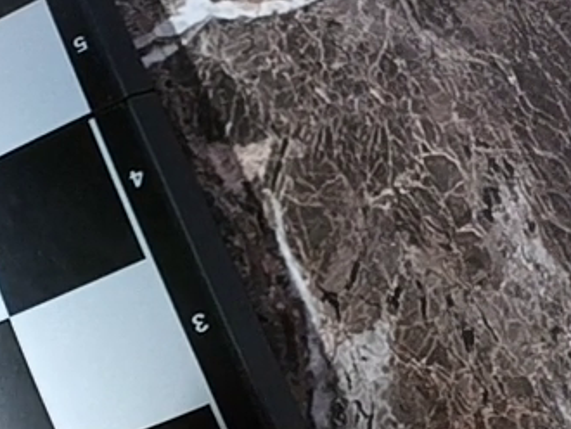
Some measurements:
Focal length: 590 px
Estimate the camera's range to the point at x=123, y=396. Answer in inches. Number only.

4.4

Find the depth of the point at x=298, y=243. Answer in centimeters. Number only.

13.4

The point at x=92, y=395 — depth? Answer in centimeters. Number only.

11.1

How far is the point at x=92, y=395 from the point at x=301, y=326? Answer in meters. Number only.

0.048

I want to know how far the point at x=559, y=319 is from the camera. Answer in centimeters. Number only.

13.6

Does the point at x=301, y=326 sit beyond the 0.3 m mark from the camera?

No

